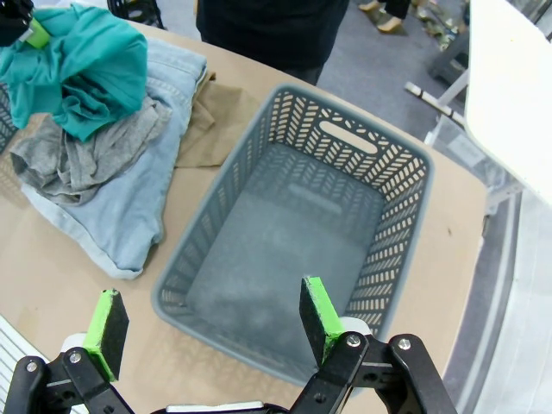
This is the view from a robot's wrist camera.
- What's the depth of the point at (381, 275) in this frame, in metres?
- 0.336 metres
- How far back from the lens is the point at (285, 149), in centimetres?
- 45.2 centimetres
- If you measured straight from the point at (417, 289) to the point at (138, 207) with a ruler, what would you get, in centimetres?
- 39.1 centimetres
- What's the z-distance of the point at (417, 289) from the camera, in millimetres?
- 396 millimetres
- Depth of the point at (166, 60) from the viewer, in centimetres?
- 38.3 centimetres
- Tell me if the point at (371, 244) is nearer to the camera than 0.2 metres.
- no
